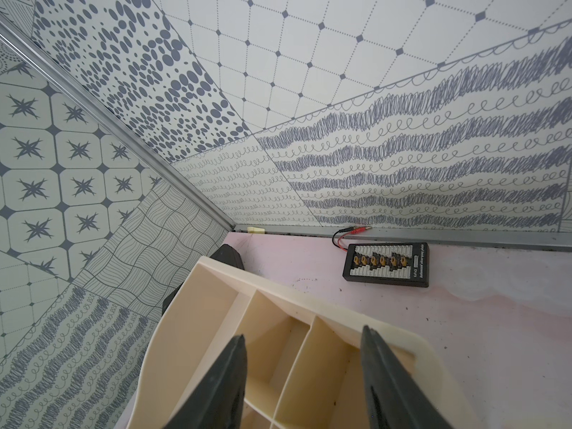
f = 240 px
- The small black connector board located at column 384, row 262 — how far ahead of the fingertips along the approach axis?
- 27.3 cm
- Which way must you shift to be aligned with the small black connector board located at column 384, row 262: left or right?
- right
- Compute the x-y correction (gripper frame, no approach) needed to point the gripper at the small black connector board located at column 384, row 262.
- right: 14.2 cm, down: 17.5 cm
